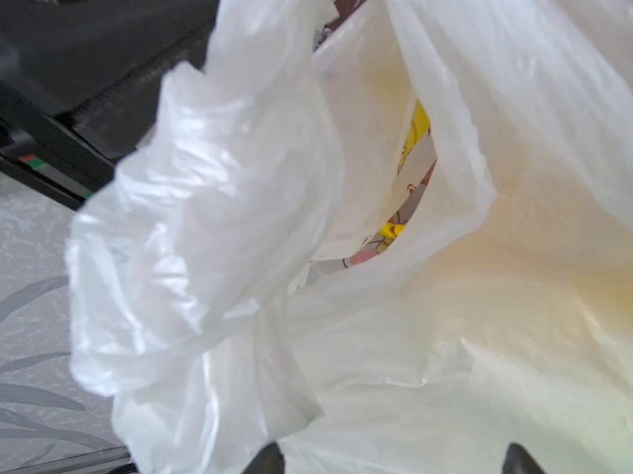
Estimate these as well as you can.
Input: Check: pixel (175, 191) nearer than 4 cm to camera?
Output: nope
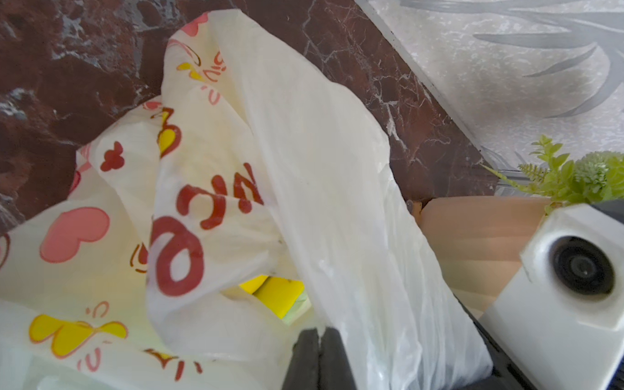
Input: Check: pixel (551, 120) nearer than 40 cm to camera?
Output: nope
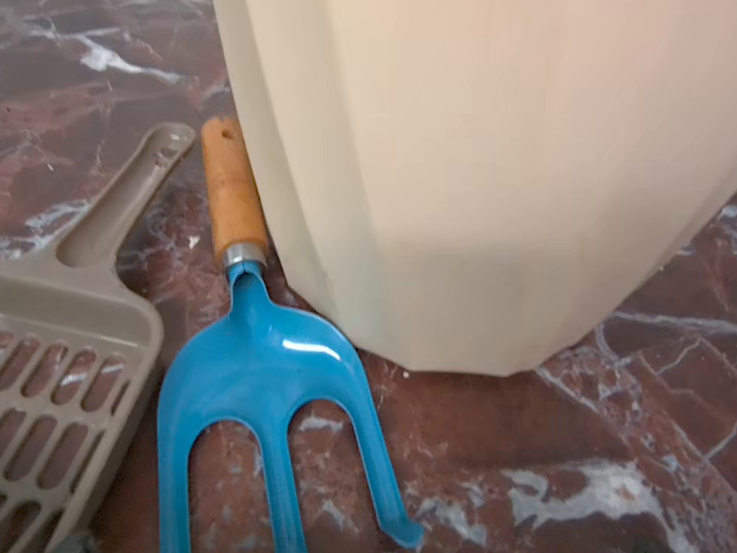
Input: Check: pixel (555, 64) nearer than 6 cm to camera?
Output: nope
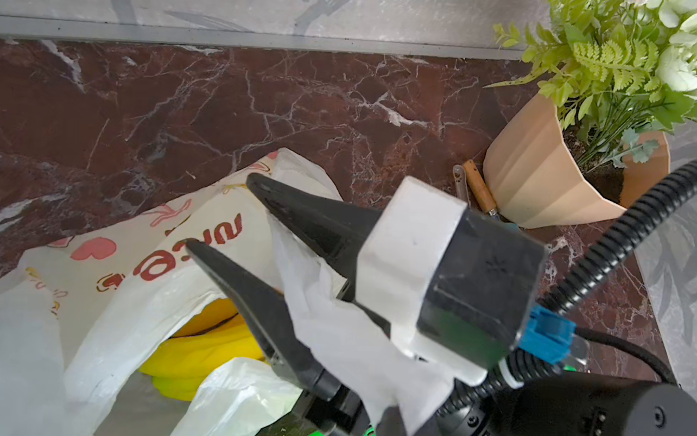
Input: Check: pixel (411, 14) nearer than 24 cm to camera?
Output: nope
